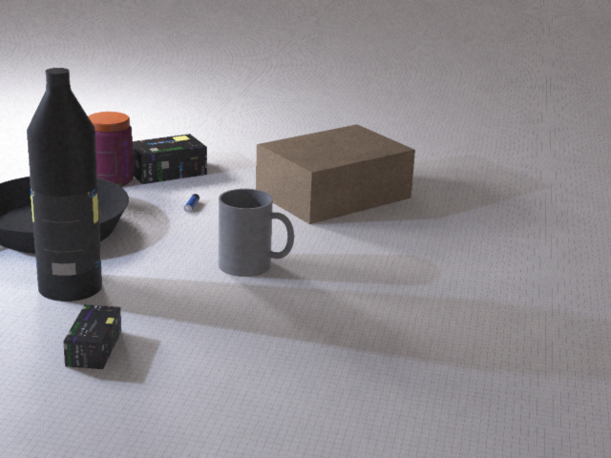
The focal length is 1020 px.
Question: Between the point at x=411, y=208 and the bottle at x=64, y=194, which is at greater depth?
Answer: The point at x=411, y=208

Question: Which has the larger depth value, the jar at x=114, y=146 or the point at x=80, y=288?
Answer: The jar at x=114, y=146

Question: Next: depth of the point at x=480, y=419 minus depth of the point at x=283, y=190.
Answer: About -0.53m

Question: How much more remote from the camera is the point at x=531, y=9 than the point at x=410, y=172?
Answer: About 1.58m

